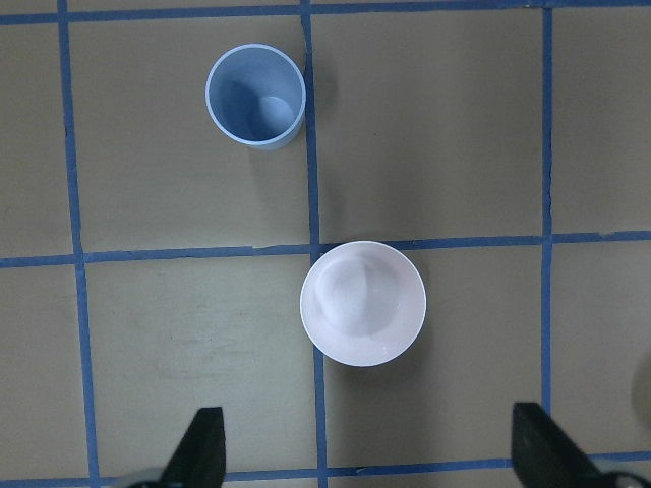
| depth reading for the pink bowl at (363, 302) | 49 centimeters |
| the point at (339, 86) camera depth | 47 centimeters |
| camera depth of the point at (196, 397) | 49 centimeters |
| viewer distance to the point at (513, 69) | 47 centimeters |
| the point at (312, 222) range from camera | 48 centimeters |
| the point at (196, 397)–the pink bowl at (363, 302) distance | 20 centimeters |
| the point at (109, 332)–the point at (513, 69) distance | 49 centimeters |
